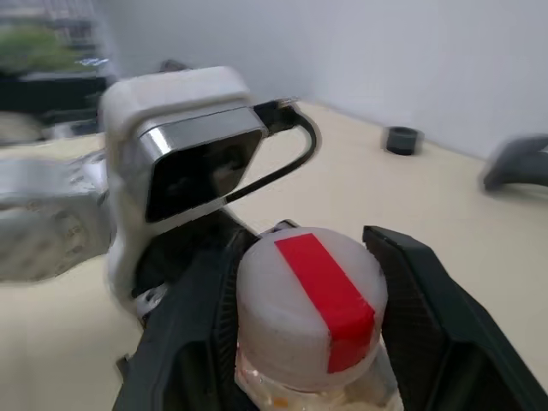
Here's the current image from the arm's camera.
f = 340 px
In camera coordinates, the white cap at <312, 295> has a depth of eight centimetres.
Measured across, the white cap at <312, 295> comes to three centimetres.
